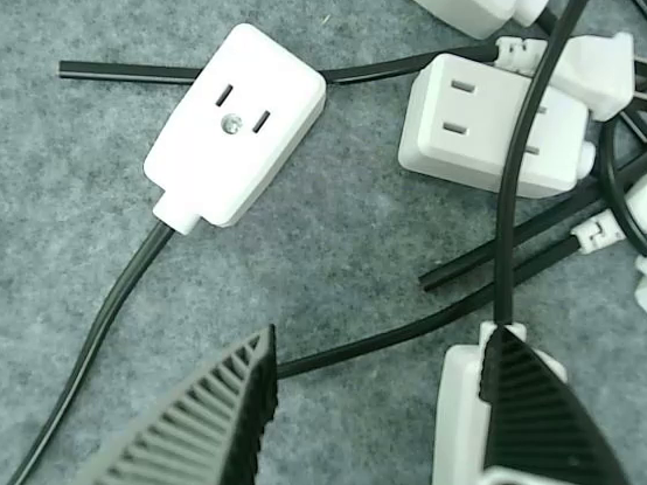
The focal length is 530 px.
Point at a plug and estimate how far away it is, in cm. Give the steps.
Location: (255, 99)
Edges: (165, 223), (289, 53)
Size in pixels = √((289 - 165)² + (223 - 53)²) = 210 px
Real size ≈ 4.7 cm
Depth = focal length × real size / size in pixels = 530 × 4.7 / 210 = 11.9 cm
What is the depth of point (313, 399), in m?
0.14
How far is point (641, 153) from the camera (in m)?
0.14
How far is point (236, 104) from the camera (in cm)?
11.9
